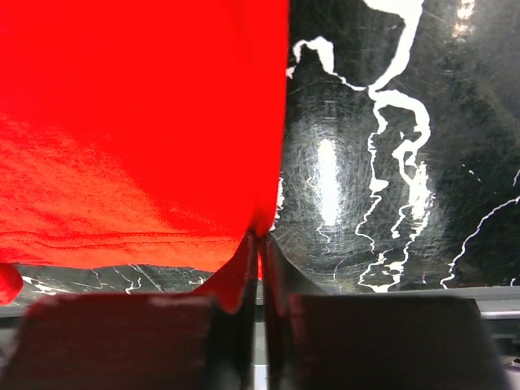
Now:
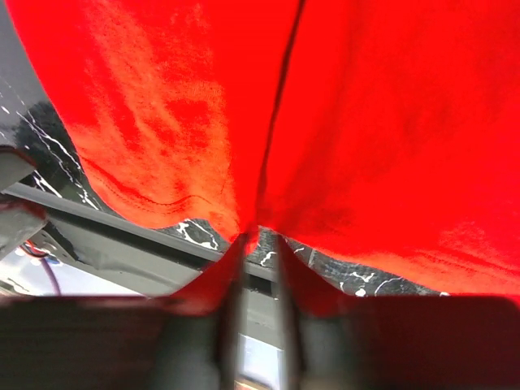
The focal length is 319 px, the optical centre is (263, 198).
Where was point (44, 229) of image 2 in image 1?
out of view
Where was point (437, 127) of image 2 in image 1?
[98, 169]
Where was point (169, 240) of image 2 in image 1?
hidden
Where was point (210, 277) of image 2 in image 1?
on the gripper
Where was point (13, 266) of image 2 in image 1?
out of view
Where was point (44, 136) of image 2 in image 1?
out of view
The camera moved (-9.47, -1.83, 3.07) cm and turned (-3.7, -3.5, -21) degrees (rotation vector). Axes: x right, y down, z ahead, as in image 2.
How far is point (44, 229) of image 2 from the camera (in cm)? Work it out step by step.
Same point in image 1: out of view, so can't triangulate
Depth by eye: about 29.4 cm
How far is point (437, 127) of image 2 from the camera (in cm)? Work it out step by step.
Same point in image 1: (98, 169)
Lens distortion: small
Corrected for the turn = (98, 169) rotated by (3.7, 3.5, 21) degrees = (144, 96)
Shift in x = 144 - 437 = -293 px
Pixels from centre = 144 - 263 = -119 px
Depth = (focal length * move right - pixels from centre * move ahead) / shift = (319 * (-9.47) - (-119) * 3.07) / (-293) = (-3020.93 - (-365.33)) / (-293) = -2655.6 / (-293) = 9.1 cm
